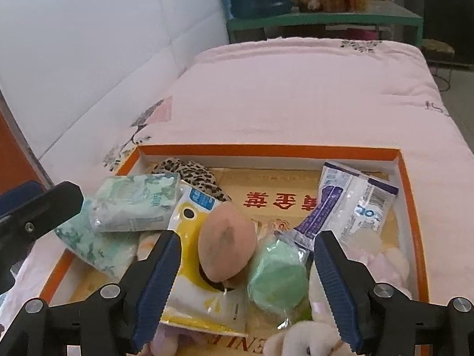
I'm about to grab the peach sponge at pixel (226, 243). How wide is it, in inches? about 1.5 inches
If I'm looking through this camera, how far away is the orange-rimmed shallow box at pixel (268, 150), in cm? about 28.6 centimetres
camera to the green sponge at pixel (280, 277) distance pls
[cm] about 16.7 centimetres
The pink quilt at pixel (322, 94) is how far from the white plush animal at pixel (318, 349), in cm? about 38.1 centimetres
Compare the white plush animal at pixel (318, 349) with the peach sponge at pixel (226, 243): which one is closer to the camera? the white plush animal
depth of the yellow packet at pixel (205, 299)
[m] about 0.170 metres
